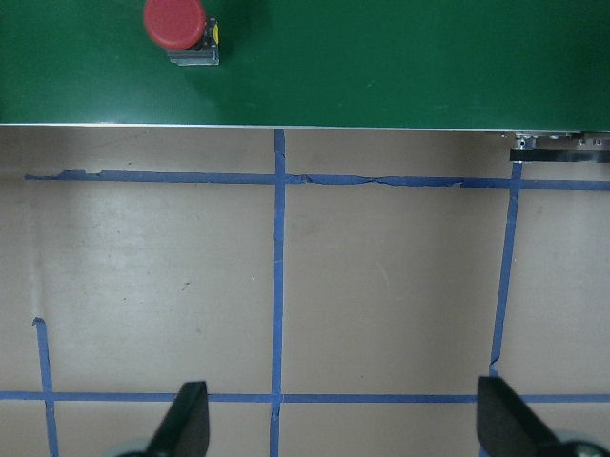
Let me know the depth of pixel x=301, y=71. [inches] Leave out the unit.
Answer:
13.9
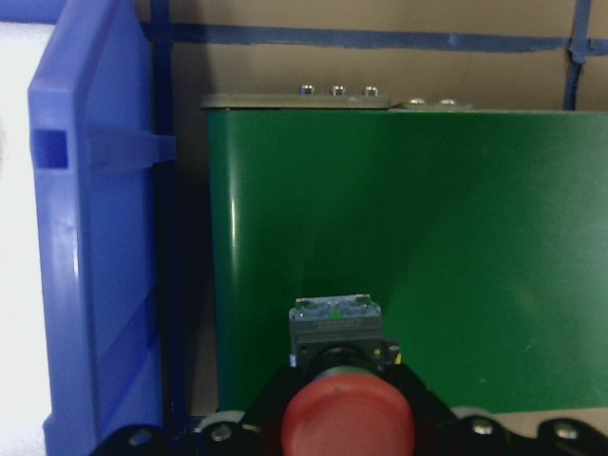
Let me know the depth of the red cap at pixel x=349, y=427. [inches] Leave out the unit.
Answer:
4.7
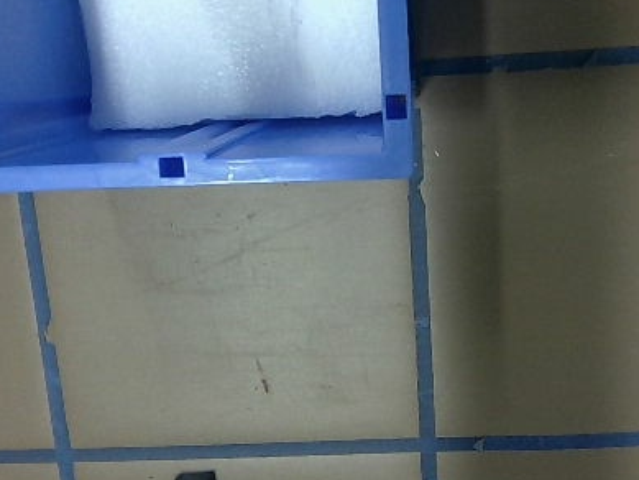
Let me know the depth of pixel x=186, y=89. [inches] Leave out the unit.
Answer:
16.6
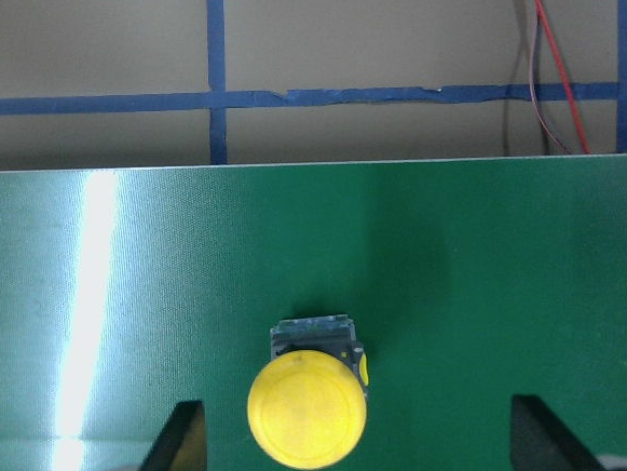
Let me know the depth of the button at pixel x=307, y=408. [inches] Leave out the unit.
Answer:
6.7
